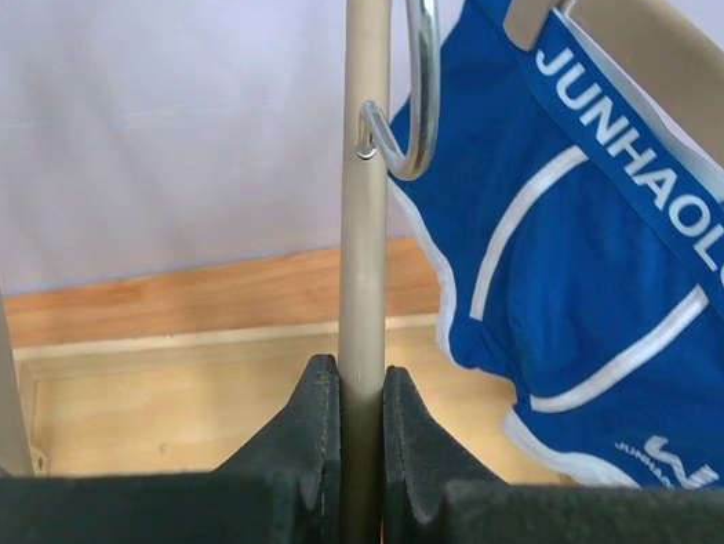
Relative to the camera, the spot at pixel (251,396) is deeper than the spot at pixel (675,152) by 0.346 meters.
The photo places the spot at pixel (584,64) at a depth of 0.278 meters.
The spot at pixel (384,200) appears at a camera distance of 0.128 meters.
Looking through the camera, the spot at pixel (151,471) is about 0.564 meters away.
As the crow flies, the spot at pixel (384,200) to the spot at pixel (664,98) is 0.169 meters.
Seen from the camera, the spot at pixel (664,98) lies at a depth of 0.239 meters.
